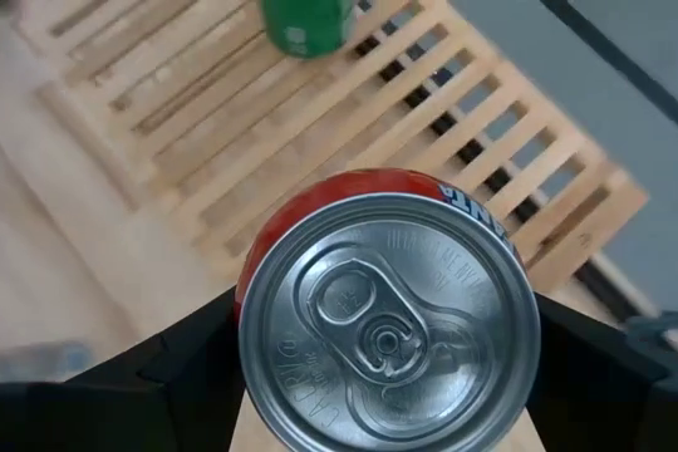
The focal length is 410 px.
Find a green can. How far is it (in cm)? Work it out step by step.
Pixel: (309, 24)
Opposite edges: (266, 28), (352, 28)
Size in pixels = 352 − 266 = 86 px
Real size ≈ 5.7 cm
Depth = focal length × real size / size in pixels = 410 × 5.7 / 86 = 27.2 cm
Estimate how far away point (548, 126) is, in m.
0.29
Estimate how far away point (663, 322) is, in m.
0.40
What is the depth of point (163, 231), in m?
0.44
